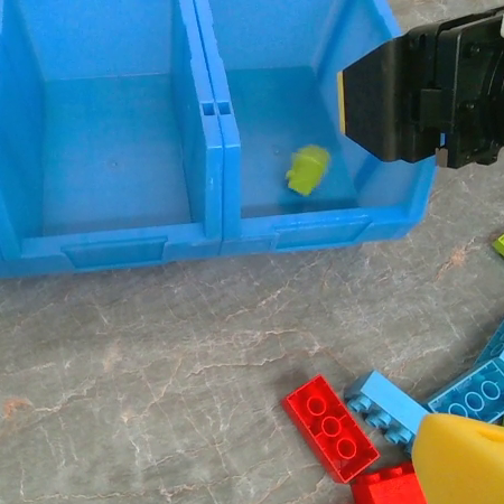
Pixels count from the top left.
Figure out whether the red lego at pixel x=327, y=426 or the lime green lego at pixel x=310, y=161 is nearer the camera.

red lego

